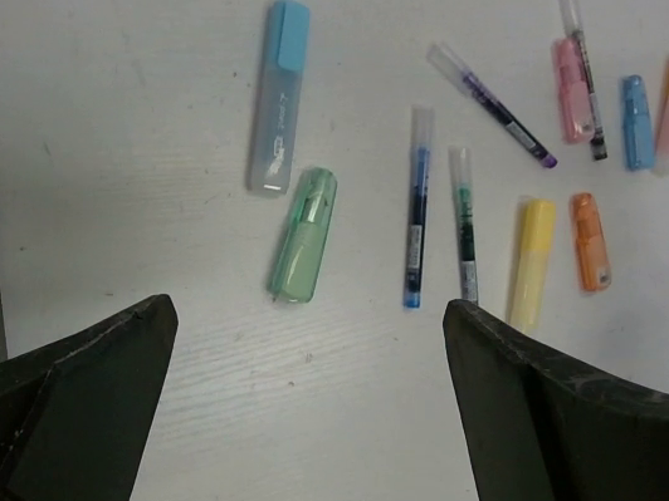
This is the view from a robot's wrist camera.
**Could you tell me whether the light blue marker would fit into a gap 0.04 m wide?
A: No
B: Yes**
B

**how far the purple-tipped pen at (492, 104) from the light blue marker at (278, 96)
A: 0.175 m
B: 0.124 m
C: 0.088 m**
A

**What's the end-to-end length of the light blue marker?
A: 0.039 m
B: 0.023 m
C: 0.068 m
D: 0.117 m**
D

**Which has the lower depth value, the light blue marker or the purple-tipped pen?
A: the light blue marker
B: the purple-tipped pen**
A

